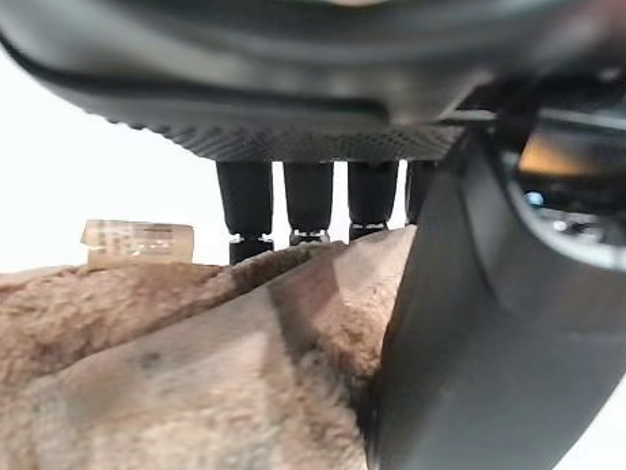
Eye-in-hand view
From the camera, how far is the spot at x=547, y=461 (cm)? 6.9
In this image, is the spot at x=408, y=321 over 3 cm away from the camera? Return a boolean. true
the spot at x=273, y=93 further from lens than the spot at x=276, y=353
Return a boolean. false
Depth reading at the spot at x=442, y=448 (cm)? 7.4
